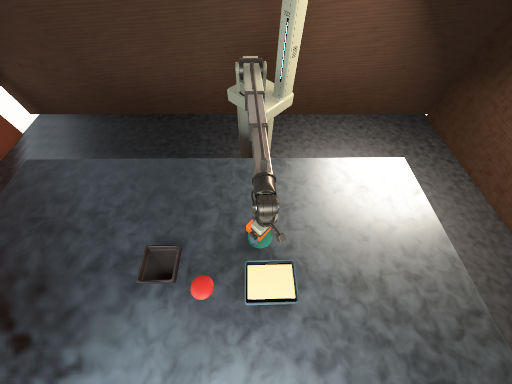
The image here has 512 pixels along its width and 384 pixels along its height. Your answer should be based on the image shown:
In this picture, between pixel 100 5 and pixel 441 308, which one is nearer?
pixel 441 308

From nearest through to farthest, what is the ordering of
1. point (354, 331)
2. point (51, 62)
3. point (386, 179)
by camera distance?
point (354, 331), point (386, 179), point (51, 62)

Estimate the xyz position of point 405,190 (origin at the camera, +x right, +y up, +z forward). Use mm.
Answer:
(707, 7, 969)

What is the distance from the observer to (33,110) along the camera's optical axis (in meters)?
2.44

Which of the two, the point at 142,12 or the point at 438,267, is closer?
the point at 438,267

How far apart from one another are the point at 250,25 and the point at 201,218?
183.6 cm

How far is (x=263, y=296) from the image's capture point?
68.2 cm

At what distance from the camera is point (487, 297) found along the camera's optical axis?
4.857 feet

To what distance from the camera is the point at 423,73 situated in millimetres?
2187

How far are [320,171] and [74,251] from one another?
3.599ft

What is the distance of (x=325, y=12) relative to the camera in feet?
5.70

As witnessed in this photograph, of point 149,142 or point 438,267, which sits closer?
point 438,267

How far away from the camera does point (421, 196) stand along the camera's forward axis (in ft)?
3.12

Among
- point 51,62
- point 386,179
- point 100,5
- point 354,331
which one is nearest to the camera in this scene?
point 354,331

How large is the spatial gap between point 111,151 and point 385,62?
2.99 metres

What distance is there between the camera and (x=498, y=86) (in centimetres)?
183.1

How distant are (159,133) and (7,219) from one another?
1.69 metres

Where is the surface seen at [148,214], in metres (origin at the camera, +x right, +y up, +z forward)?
(-0.460, -0.096, 0.878)

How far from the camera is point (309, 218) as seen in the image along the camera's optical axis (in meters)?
0.88

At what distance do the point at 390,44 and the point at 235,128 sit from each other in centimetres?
172.0

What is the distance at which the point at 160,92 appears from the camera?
2.29 m

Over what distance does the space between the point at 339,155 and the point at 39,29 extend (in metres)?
3.00

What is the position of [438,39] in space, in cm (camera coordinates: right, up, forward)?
(171.4, 143.2, 192.4)
